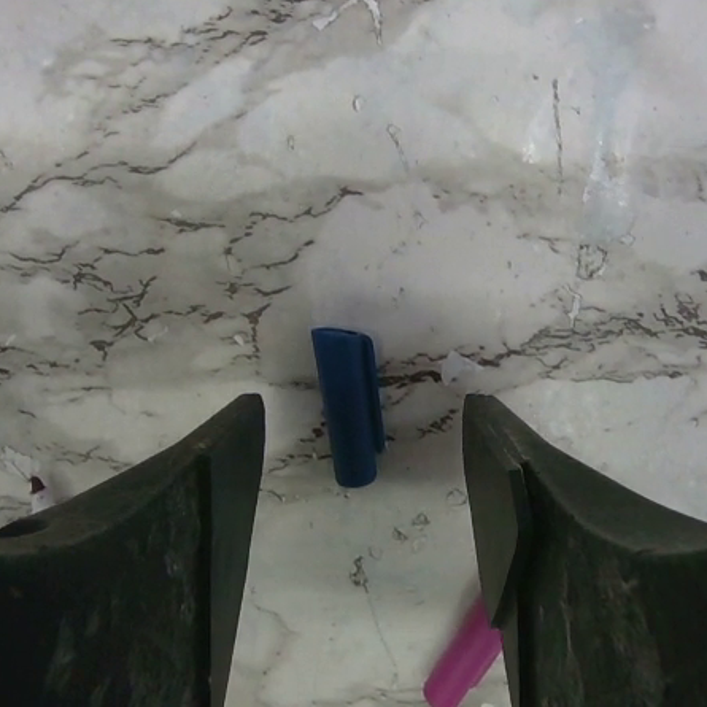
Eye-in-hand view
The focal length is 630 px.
<question>Is the magenta cap at (475,644) to the right of the parallel jaws? Reply YES or NO.</question>
<answer>YES</answer>
<question>I need the magenta cap at (475,644) at the blue cap at (345,353). Do I move it left or right in the picture?</question>
<answer>left</answer>
<question>Please state whether the magenta cap at (475,644) is down or up from the blue cap at (345,353) in the image frame.</question>
<answer>down</answer>
